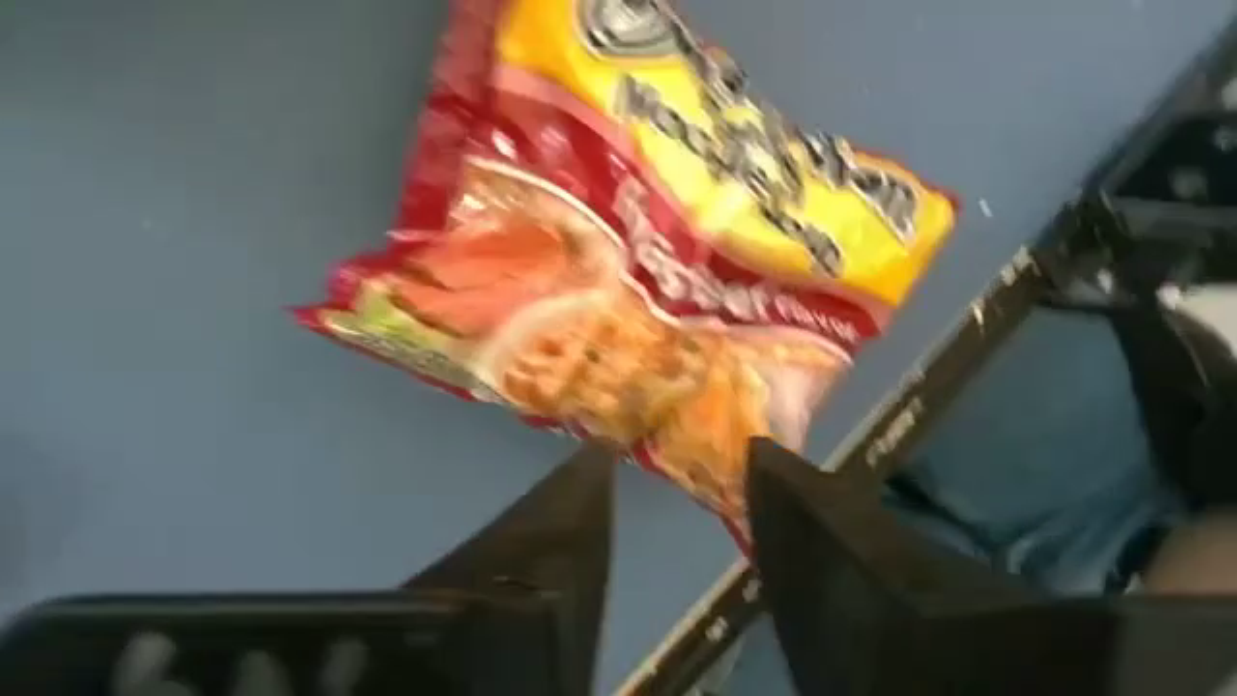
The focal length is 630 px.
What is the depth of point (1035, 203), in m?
0.213
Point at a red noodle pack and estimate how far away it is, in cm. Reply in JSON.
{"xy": [638, 290], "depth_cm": 12.5}
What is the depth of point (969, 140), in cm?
19.8
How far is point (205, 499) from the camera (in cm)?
16.0
